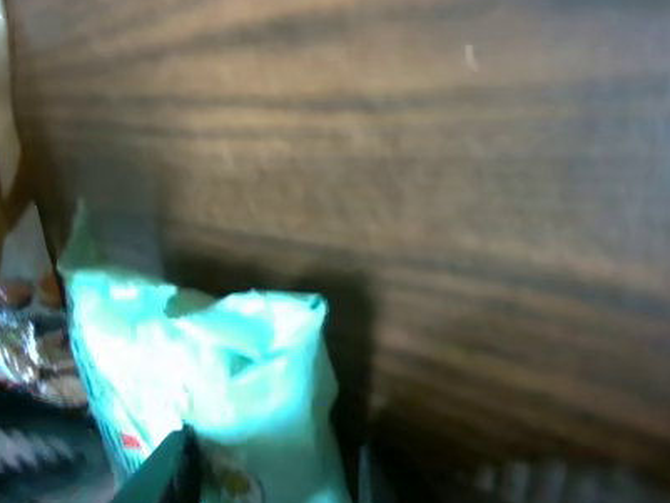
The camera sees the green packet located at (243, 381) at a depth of 8.8 cm.
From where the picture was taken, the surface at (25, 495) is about 15.0 cm away.
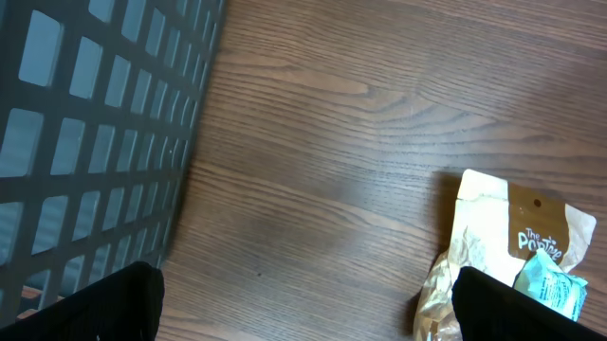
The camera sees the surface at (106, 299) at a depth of 7.3 cm.
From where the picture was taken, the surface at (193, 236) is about 32.5 cm away.
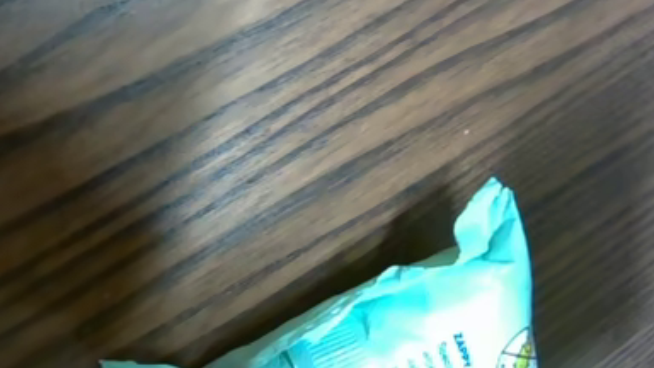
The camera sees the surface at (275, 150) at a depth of 10.0 cm.
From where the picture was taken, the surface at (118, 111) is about 8.6 cm away.
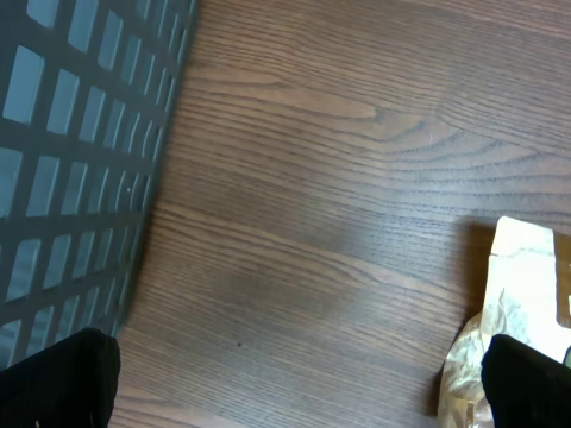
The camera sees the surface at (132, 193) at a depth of 26.8 cm.
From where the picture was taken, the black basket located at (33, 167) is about 15.6 cm away.
